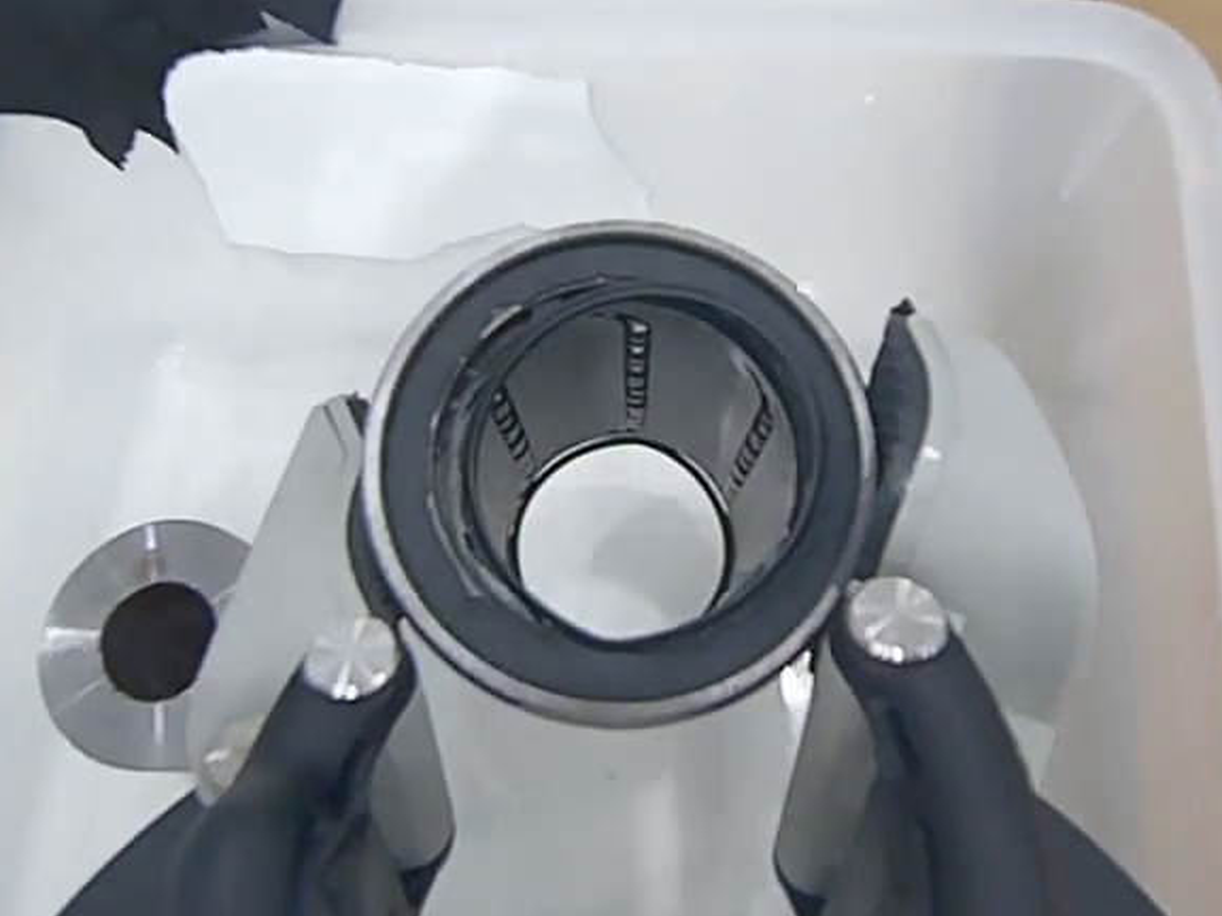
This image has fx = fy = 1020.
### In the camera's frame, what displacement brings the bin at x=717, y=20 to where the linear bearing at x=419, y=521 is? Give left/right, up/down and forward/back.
Left: 31 millimeters, down: 62 millimeters, back: 32 millimeters.

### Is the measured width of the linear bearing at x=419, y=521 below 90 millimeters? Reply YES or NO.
YES.

